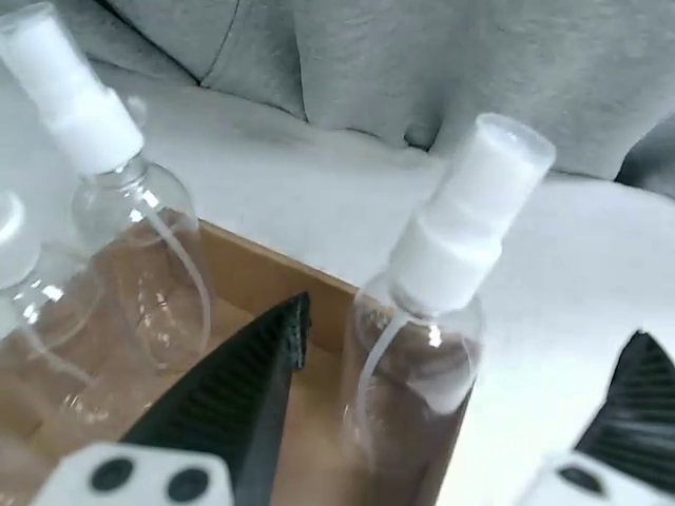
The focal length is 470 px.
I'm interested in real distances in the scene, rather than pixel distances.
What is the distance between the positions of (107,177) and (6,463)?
0.128 meters

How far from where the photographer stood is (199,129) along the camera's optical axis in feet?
1.099

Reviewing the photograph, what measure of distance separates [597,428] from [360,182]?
23.9 cm

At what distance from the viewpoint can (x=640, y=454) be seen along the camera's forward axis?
7.8 centimetres

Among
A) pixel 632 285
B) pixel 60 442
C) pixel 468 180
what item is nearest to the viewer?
pixel 468 180

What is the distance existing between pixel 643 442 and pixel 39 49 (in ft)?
0.493

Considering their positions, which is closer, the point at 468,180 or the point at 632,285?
the point at 468,180

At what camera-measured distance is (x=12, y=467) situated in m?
0.181

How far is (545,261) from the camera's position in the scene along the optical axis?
273 mm

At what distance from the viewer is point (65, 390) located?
200 millimetres

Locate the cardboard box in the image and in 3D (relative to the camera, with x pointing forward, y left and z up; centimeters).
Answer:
(263,276), at (20.2, 3.6, -1.0)

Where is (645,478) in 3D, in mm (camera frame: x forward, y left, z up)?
(73, -46, -35)

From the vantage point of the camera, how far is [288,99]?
12.42 inches

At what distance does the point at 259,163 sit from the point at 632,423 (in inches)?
10.62

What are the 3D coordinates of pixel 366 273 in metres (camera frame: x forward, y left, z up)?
(0.258, -0.010, -0.011)

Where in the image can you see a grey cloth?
(422,64)

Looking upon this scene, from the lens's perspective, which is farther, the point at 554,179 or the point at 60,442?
the point at 554,179

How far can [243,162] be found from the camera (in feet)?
1.032

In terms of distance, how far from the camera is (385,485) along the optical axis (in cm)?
18.5
